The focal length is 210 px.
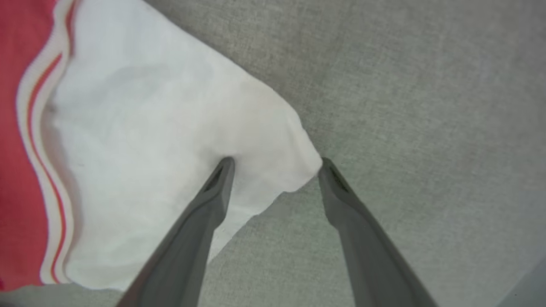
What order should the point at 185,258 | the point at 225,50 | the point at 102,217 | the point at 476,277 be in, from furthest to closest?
the point at 476,277 → the point at 102,217 → the point at 225,50 → the point at 185,258

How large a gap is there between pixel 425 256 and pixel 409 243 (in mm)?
19

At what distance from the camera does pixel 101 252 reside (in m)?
0.11

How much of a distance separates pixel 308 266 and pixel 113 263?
4.60 inches

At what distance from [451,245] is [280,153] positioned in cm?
13.8

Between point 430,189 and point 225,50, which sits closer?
point 225,50

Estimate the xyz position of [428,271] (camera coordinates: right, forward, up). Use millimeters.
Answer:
(111, 141, -85)

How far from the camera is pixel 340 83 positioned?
0.09 meters

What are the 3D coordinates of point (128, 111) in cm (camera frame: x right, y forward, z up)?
(-6.4, 9.0, 1.7)

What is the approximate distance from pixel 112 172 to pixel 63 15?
0.07 m

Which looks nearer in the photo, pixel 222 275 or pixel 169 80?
pixel 169 80

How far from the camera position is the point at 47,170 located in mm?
94

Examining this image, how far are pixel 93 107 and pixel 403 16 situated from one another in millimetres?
141

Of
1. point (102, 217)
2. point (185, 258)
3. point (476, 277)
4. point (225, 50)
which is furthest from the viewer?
point (476, 277)

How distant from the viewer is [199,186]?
4.07 inches

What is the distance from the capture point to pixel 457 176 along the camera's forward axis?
0.12 m

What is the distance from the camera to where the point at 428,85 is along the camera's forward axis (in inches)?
3.85

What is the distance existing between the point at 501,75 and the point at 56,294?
0.29m

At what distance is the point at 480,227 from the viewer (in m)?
0.13

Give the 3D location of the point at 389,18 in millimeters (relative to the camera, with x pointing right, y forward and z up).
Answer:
(50, 87, 58)

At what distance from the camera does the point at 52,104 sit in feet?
0.28

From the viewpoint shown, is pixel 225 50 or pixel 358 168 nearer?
pixel 225 50

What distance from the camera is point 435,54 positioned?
0.09m
